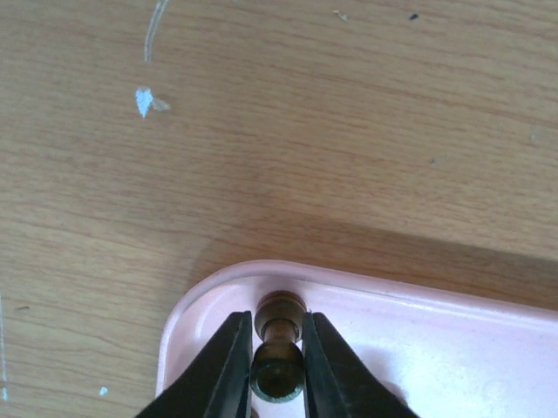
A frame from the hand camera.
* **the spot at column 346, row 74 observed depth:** 9.5cm
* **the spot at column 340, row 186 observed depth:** 10.3cm
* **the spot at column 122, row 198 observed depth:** 10.9cm
